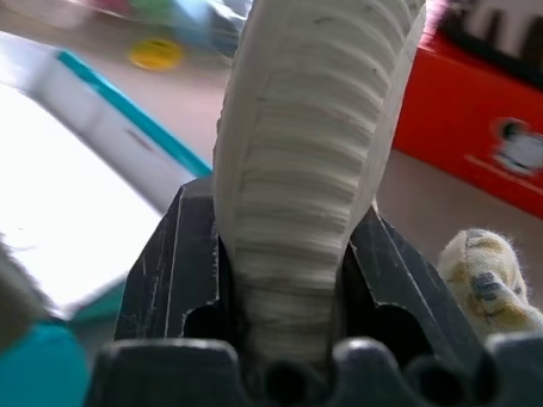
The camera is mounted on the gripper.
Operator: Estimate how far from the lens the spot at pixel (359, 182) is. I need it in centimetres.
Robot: 6.4 centimetres
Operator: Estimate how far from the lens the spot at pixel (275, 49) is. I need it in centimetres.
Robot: 6.2 centimetres
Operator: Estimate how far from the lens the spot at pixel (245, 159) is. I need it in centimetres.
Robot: 6.1 centimetres
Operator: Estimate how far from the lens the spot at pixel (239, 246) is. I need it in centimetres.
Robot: 6.3 centimetres
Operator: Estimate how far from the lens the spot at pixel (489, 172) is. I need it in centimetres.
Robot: 32.0 centimetres
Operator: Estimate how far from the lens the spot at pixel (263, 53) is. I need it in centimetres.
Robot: 6.2 centimetres
